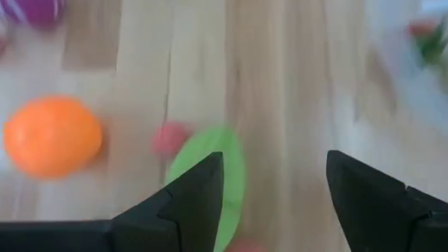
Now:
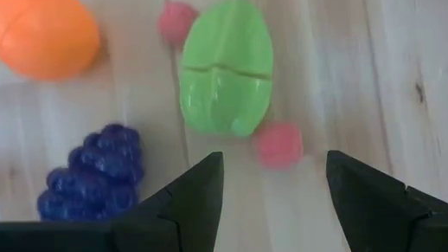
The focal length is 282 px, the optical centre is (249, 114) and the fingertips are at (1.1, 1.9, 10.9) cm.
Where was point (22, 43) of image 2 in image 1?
[33, 151]
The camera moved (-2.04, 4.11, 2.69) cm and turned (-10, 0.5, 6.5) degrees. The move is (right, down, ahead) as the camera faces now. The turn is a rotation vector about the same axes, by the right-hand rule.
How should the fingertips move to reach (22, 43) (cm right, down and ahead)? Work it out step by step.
Match in image 1: (33, 151)
Lens distortion: small
Without the rotation = (33, 151) rotated by (10, -0.5, -6.5) degrees = (35, 126)
Parallax in y = 126 - 43 = 83 px
Pixels from centre = 126 - 114 = 12 px
Depth = (focal length × move down - pixels from centre × move ahead) / parallax = (282 × 4.11 - 12 × 2.69) / 83 = (1159.02 - 32.28) / 83 = 1126.74 / 83 = 13.6 cm
Right of the camera ≈ -11.1 cm
Down from the camera ≈ -3.4 cm
From the fingertips = (right, down, depth) - fingertips = (-11.1, -3.4, 13.6) - (1.1, 1.9, 10.9) = (-12.2, -5.3, 2.7) cm
If I closed now, would that point be between the fingertips? no
